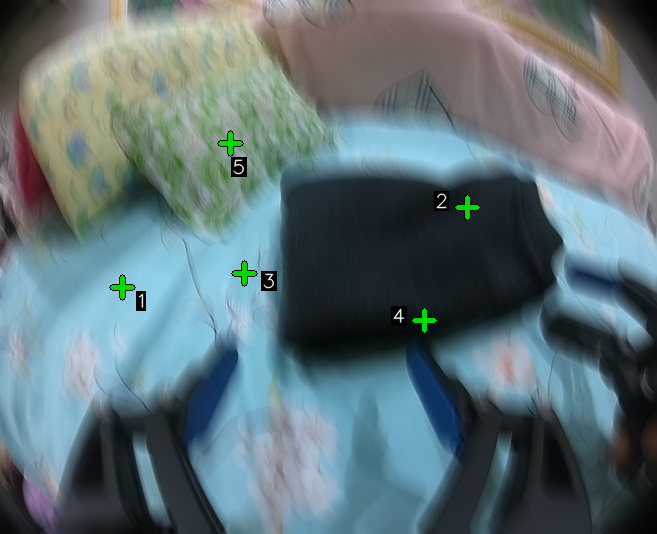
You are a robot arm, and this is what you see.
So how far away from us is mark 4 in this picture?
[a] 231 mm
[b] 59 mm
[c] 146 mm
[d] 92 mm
[c] 146 mm
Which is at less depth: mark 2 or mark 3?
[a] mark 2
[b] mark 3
[a] mark 2
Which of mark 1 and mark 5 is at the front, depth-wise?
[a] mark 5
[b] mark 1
[b] mark 1
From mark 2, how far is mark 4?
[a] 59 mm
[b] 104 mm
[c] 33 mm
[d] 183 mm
[b] 104 mm
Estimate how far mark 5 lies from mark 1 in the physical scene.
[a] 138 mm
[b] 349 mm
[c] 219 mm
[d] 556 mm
[c] 219 mm
